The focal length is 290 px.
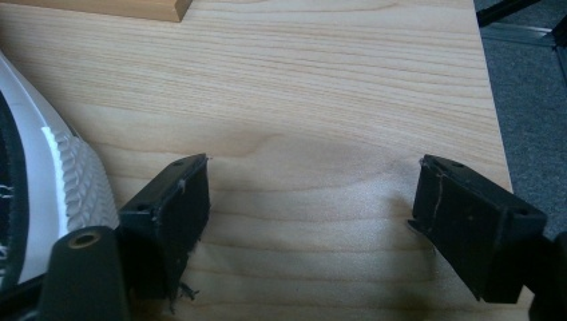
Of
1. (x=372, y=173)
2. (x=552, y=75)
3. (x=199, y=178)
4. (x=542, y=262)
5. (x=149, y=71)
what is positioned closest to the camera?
(x=542, y=262)

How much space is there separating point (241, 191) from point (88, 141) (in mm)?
69

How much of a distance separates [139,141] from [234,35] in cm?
7.3

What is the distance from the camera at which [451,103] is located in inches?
5.04

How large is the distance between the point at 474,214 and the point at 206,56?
0.420 feet

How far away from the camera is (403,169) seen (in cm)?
11.3

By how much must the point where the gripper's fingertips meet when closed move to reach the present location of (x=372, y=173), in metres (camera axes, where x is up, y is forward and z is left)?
(0.001, 0.000, -0.026)

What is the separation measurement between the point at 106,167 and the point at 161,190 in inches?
2.43

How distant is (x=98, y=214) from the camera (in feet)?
0.259

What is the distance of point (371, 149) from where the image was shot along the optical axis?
0.118 m

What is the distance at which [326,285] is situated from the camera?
94mm

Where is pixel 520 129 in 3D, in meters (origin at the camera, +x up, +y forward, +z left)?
(0.090, 0.835, -0.688)

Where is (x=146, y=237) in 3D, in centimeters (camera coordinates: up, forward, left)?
(-1.7, 6.2, 2.9)

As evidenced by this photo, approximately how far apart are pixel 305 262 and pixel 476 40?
141 millimetres

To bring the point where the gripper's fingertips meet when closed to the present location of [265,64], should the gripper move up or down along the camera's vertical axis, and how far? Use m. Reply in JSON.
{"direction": "up", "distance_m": 0.052}

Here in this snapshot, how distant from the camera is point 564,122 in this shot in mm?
844

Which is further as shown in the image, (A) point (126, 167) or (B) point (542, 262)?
(A) point (126, 167)

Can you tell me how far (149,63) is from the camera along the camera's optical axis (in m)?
0.141

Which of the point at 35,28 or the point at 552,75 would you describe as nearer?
the point at 35,28

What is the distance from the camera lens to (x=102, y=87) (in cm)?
13.4

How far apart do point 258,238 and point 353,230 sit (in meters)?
0.033

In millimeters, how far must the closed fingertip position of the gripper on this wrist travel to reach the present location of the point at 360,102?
44

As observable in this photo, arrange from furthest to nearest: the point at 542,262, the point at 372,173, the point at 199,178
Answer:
the point at 372,173, the point at 199,178, the point at 542,262

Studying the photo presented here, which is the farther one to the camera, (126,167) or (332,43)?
(332,43)

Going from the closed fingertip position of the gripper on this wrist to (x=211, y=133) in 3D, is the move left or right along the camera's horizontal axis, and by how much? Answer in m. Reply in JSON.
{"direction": "left", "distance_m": 0.039}

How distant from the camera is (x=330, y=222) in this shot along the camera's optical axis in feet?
0.340

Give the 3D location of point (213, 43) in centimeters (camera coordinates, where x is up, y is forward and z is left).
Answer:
(5.9, 14.7, 3.5)
